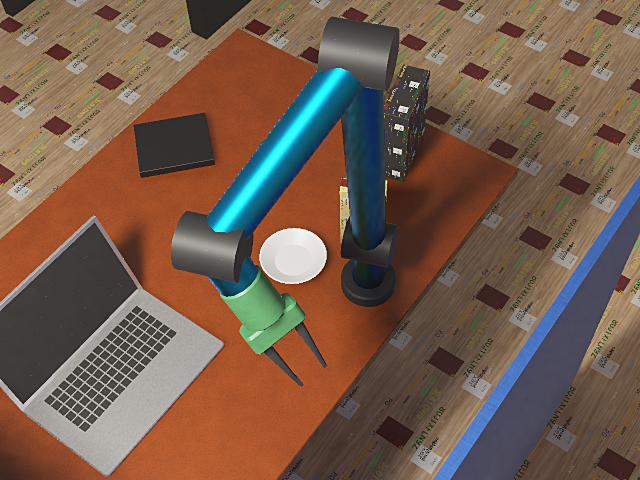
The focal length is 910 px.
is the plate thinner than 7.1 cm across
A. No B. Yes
A
